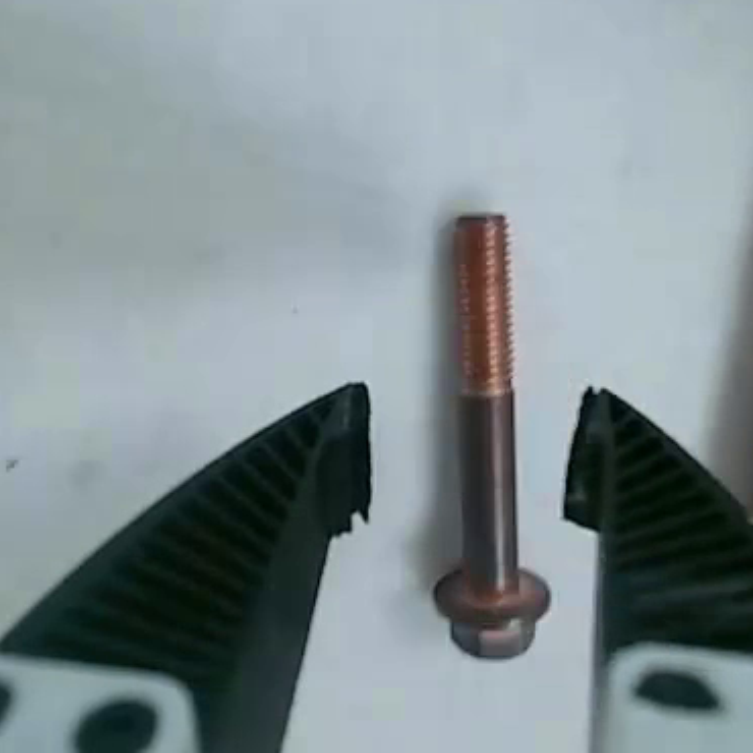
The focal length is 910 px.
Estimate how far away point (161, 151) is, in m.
0.151
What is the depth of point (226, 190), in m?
0.156
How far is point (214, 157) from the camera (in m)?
0.154
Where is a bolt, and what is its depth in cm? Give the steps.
Location: (493, 601)
Edge pixels: (456, 276), (498, 657)
Apparent size = √((498 - 456)² + (657 - 276)²) = 383 px
True size ≈ 7.2 cm
Distance = focal length · true size / apparent size = 910 · 7.2 / 383 = 17.1 cm
